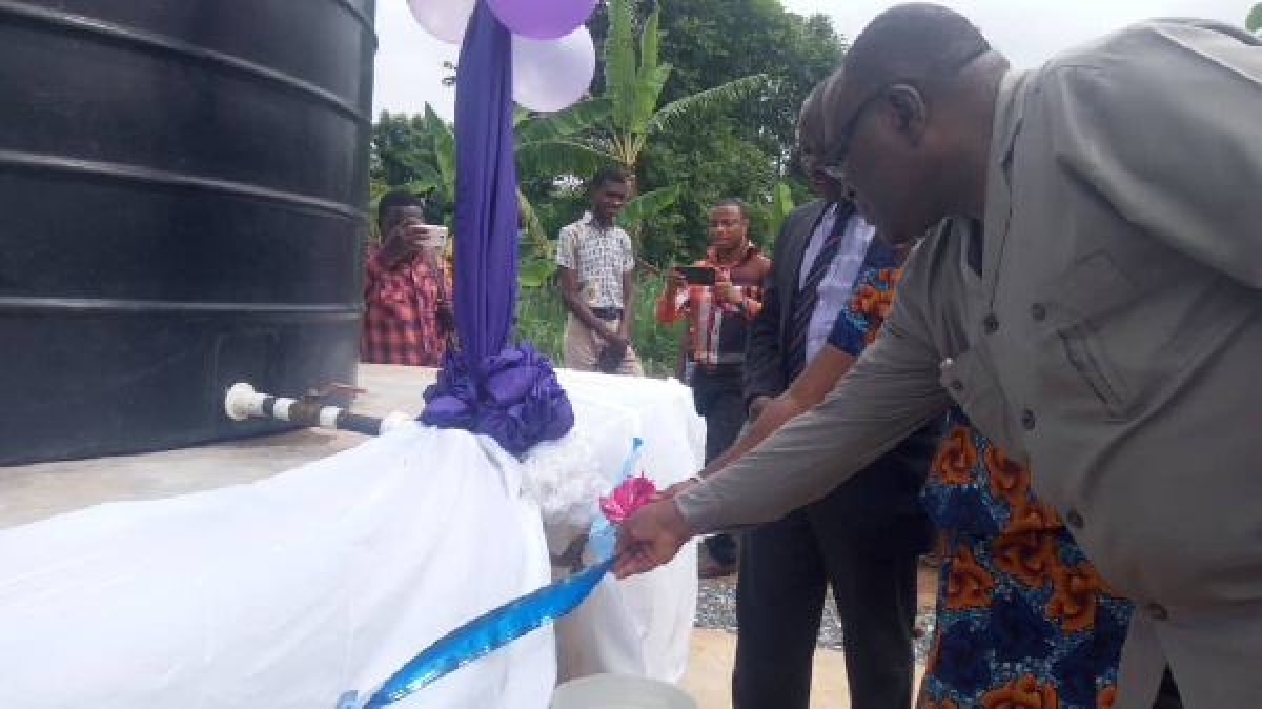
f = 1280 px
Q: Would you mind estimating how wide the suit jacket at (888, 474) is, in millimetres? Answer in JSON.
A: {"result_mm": 463}
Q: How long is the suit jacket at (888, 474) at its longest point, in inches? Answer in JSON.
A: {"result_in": 31.9}
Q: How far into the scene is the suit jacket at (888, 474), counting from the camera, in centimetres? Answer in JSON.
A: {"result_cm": 301.7}
